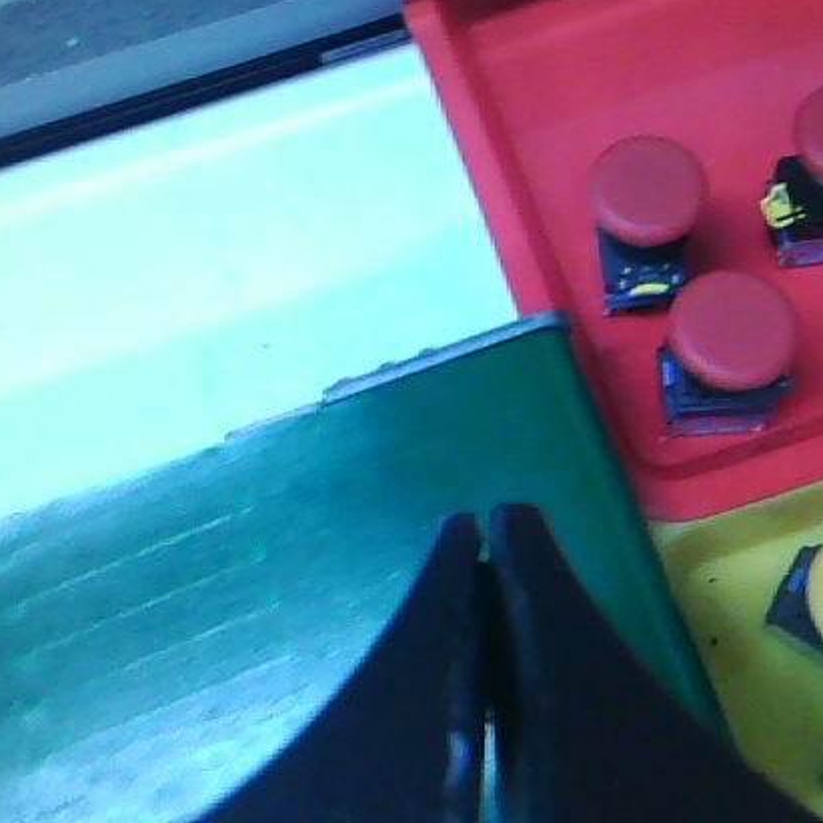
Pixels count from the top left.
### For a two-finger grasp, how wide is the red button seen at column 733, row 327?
about 3.6 cm

